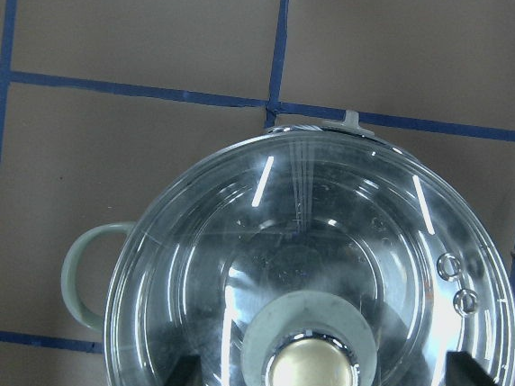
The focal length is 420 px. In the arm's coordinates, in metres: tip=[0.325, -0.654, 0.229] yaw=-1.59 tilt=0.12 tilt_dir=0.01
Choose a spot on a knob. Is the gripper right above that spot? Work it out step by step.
Knob: at (311, 379)
Going straight down, the gripper lands at: (317, 344)
Gap right in the picture: about -0.004 m
Gap up in the picture: about -0.016 m
Picture right, in the arm's axes = (cos(yaw), sin(yaw)) = (cos(-1.59), sin(-1.59)) = (-0.019, -1.000)
Picture up, in the arm's axes = (-sin(yaw), cos(yaw)) = (1.000, -0.019)
Move = gap right * picture right + gap up * picture up = -0.004 * (-0.019, -1.000) + (-0.016) * (1.000, -0.019) = (-0.016, 0.004) m
Target = tip + move = (0.325, -0.654) + (-0.016, 0.004) = (0.309, -0.650) m
Length of the move = sqrt((-0.016)^2 + 0.004^2) = 0.016 m
Lined up (within 0.02 m)? 0.016 < 0.02, so yes
